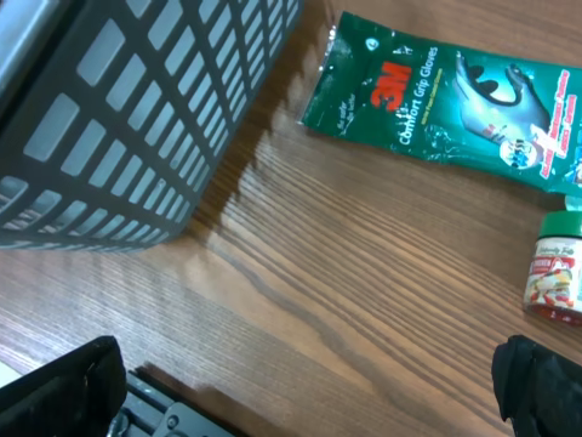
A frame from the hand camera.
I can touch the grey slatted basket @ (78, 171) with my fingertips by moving 0.109 m left, 0.012 m up and 0.101 m forward.
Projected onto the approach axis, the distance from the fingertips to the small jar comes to 0.178 m.
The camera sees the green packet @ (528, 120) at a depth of 0.366 m.
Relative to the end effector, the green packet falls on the right.
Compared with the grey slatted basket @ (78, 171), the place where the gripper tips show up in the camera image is lower.
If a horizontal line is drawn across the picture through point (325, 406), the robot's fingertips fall above it.
